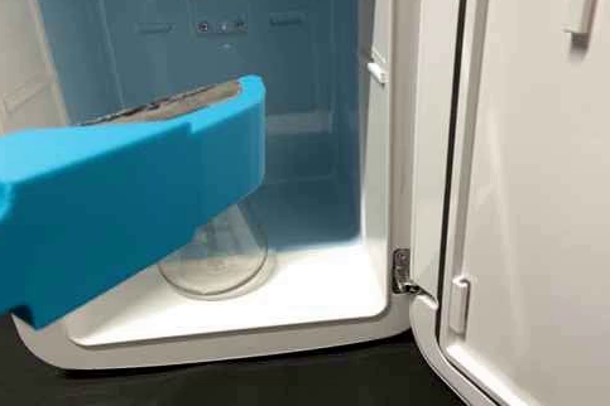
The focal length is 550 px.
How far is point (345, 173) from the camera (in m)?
0.514
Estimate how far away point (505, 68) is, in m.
0.250
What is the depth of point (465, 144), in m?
0.279
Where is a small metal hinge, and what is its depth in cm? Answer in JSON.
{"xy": [402, 284], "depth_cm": 35.9}
